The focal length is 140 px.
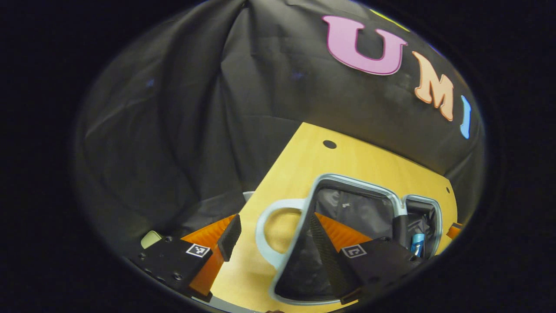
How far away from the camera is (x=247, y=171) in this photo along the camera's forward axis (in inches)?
32.56

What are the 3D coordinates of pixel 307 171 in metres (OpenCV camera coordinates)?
(0.081, 0.037, 0.370)

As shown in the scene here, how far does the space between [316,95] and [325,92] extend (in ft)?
0.134

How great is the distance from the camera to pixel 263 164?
31.57 inches

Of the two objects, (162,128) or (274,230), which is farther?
(162,128)

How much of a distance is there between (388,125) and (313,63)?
41.0 centimetres

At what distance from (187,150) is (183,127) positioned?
0.112 m

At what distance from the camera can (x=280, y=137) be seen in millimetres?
679

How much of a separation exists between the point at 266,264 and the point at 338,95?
606 millimetres

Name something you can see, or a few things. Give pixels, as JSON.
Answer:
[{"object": "blue bottle", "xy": [418, 243]}]

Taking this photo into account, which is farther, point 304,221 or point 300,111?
point 300,111

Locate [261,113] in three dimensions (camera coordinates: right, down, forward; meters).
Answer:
(-0.071, -0.234, 0.591)

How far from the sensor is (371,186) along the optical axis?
0.252 metres

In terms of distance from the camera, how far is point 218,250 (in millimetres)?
71

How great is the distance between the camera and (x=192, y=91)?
0.376m

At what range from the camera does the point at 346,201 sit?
0.255 meters

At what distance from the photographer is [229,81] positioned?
470 millimetres

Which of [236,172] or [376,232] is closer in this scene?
[376,232]
